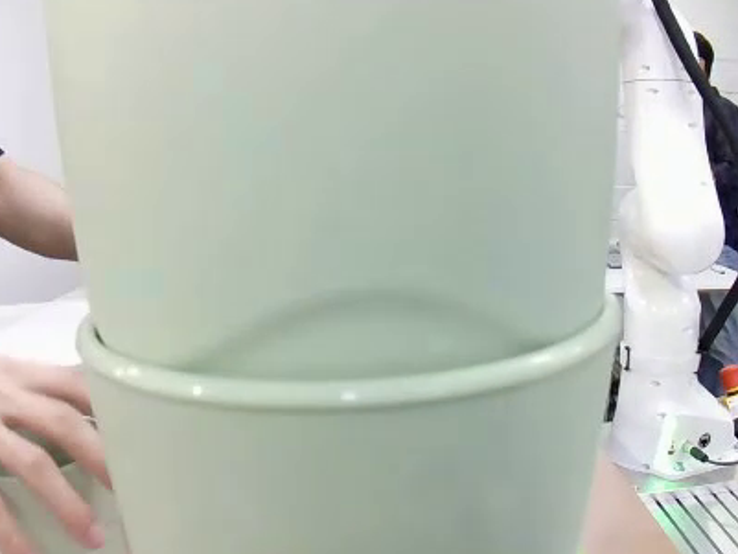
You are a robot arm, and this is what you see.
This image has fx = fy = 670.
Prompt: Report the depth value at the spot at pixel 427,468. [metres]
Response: 0.070

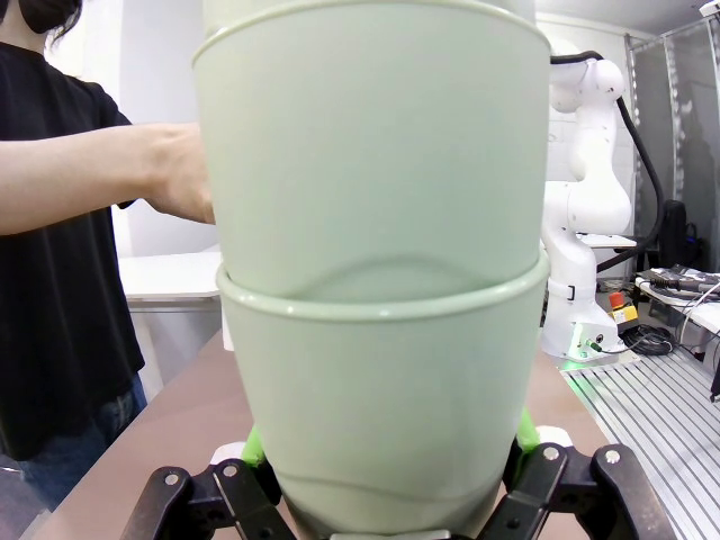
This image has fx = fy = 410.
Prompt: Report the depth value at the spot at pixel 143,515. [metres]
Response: 0.073

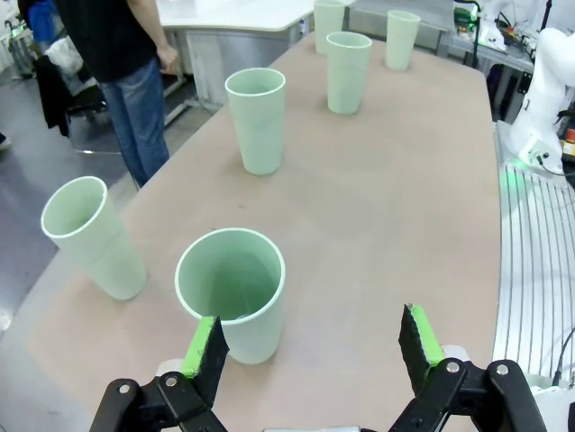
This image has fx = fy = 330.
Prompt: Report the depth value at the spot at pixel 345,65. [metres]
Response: 0.576

